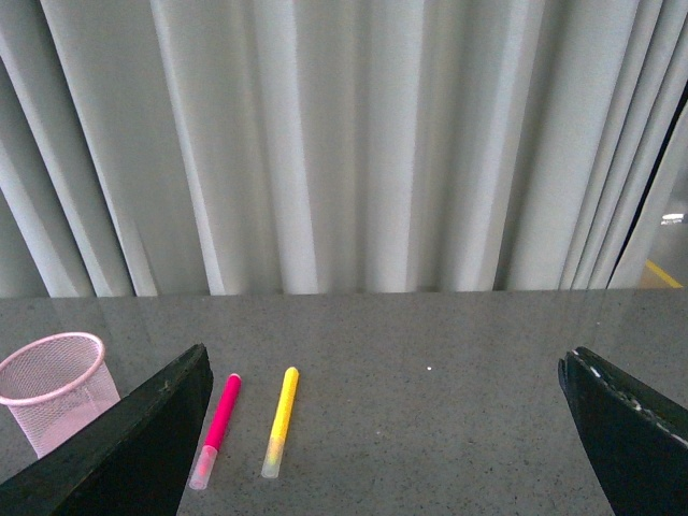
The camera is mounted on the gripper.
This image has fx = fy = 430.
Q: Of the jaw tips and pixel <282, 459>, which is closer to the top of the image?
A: the jaw tips
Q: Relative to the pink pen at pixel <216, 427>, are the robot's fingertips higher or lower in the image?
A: higher
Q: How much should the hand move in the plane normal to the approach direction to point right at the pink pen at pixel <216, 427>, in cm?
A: left: 13.7 cm / down: 28.8 cm
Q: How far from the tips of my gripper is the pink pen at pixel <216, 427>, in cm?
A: 38.4 cm
